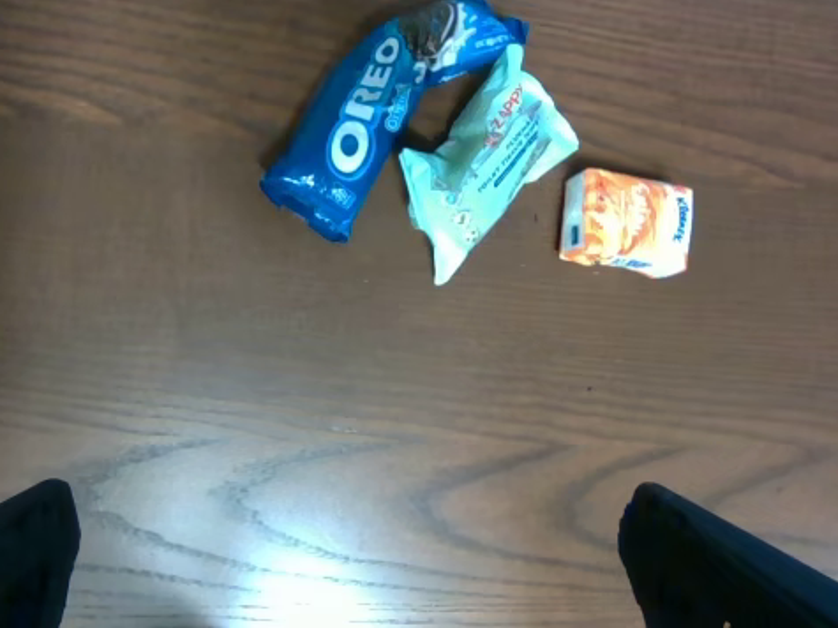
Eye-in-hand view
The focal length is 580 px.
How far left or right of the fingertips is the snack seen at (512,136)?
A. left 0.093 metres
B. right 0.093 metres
B. right 0.093 metres
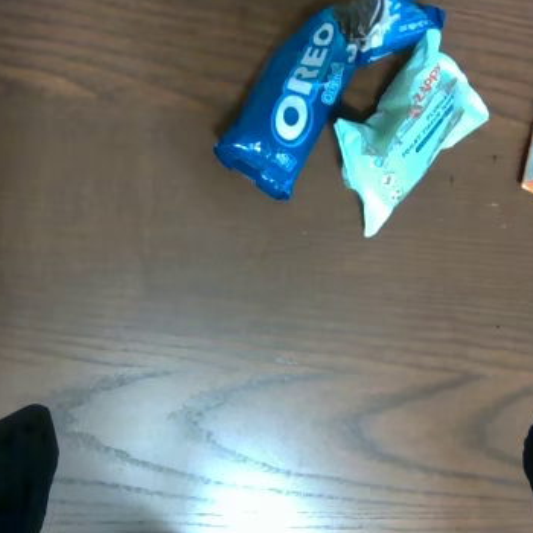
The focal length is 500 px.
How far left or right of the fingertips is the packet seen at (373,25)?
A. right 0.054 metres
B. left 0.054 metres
A. right 0.054 metres
